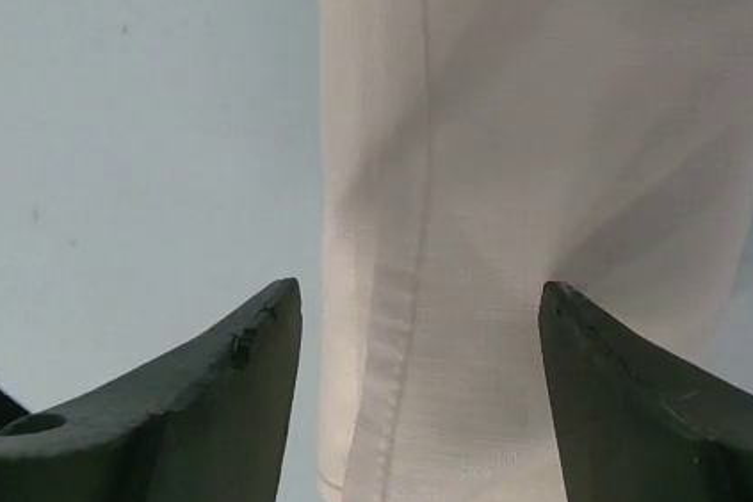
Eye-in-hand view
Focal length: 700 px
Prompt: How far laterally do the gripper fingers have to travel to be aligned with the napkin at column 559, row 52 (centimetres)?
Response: The sideways correction needed to align the end effector with the napkin at column 559, row 52 is 2.9 cm to the right.

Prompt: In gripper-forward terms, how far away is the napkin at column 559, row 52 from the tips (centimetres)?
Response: Depth-wise, along the approach, the napkin at column 559, row 52 lies in front of the fingers by 3.5 cm.

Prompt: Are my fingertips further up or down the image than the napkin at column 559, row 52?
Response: The fingertips are further down in the image.

